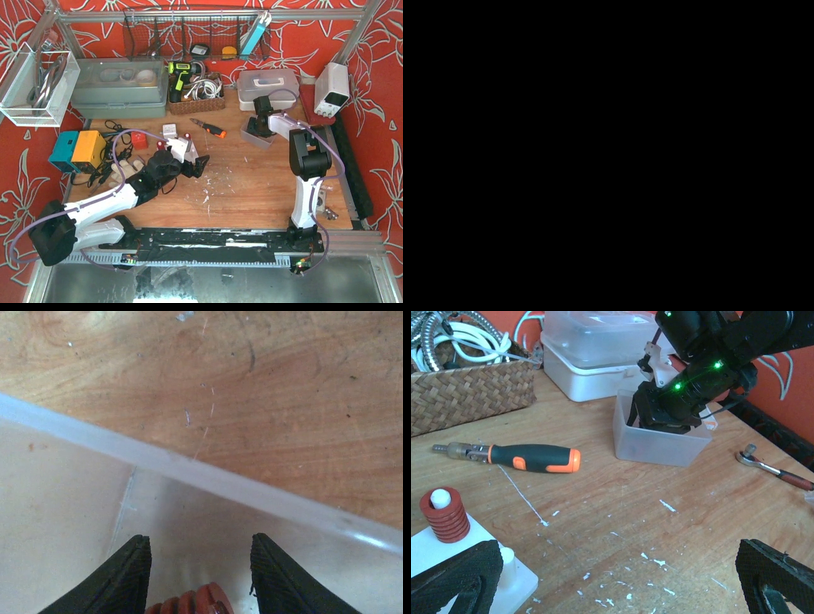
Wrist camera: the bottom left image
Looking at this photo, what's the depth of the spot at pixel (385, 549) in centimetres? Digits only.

9.4

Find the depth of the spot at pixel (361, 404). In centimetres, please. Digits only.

9.5

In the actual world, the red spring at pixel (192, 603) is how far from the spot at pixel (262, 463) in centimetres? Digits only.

6.3

